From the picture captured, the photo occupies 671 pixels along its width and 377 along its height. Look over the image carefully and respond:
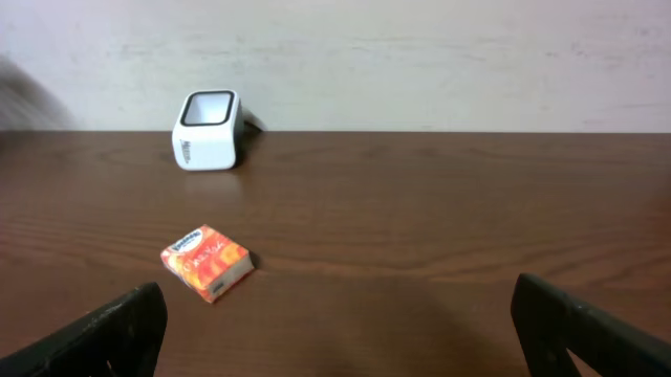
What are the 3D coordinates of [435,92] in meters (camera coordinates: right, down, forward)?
(0.173, -0.158, 0.568)

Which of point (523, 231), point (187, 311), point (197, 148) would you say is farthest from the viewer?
point (197, 148)

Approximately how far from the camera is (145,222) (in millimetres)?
405

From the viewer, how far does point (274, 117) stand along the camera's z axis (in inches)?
24.29

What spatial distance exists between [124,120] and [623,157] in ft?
2.789

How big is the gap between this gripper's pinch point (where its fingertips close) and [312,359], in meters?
0.185

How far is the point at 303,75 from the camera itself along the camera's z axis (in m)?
0.569

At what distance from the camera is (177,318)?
28.7 cm

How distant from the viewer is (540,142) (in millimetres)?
558

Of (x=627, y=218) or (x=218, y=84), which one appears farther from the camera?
(x=218, y=84)

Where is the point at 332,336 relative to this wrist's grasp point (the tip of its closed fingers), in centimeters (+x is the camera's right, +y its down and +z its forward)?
(0.1, 8.4, 17.4)

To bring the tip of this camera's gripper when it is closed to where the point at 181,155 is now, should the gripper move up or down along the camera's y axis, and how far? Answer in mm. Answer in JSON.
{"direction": "up", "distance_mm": 81}

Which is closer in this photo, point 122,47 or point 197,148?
point 197,148

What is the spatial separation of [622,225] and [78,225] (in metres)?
0.625

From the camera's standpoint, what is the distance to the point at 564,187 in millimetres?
441

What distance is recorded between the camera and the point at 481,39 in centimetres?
51.6

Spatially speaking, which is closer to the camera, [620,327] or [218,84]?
[620,327]

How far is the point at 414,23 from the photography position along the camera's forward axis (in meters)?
0.511

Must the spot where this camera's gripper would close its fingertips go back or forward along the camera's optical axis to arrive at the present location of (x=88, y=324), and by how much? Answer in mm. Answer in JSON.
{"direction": "back", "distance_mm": 24}

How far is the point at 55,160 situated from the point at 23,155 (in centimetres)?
7.6

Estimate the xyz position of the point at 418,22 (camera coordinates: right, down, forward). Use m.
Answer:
(0.130, -0.248, 0.509)

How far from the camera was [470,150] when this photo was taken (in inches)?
21.37

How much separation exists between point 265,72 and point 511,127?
43.4cm

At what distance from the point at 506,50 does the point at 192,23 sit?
0.494 metres

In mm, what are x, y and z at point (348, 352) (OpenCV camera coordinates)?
(12, 126, 257)

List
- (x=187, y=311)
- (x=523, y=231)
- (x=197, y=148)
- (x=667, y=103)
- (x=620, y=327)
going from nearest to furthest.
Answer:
(x=620, y=327) → (x=187, y=311) → (x=523, y=231) → (x=197, y=148) → (x=667, y=103)

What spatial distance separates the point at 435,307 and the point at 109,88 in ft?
2.126
